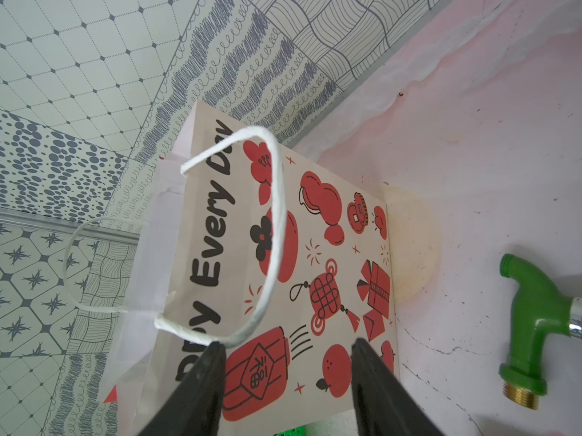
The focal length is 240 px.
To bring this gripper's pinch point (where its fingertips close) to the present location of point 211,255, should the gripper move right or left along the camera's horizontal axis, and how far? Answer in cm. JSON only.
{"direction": "left", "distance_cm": 4.6}

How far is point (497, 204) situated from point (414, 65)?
8.79 inches

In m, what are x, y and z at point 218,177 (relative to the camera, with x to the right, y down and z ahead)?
(-0.049, -0.026, 0.163)

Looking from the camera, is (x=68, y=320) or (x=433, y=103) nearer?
(x=433, y=103)

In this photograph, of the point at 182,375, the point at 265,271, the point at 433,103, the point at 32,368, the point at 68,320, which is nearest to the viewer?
the point at 182,375

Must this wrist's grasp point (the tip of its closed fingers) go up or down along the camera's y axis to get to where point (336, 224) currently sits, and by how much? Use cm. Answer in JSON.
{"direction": "up", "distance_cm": 4.3}

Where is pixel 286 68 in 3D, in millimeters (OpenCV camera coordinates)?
(-8, -245, 422)

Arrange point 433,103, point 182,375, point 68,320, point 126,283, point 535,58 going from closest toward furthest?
point 182,375 → point 535,58 → point 433,103 → point 68,320 → point 126,283

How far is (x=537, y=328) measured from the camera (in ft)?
0.642

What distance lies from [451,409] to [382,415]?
244 millimetres

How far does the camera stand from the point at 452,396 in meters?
0.241

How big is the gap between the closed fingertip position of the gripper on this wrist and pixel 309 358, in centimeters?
10.4

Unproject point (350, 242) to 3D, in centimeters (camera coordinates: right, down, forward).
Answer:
(6.2, 2.3, 25.7)

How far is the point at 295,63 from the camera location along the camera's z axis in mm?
418

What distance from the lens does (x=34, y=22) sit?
32.6cm

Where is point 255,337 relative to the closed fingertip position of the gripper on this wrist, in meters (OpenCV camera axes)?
(-0.021, 0.022, 0.060)

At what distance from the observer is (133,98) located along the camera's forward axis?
436 millimetres

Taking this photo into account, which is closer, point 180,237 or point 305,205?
point 180,237

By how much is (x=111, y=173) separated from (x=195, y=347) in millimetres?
632

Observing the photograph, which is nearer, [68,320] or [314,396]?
[314,396]

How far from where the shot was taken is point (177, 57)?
387 mm

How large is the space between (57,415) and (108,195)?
52.6 centimetres

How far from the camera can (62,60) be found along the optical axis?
0.370 metres

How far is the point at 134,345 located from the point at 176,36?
0.393 meters

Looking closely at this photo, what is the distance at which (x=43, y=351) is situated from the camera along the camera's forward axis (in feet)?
2.034

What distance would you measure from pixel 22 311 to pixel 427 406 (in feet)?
3.013

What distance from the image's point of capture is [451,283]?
0.262 meters
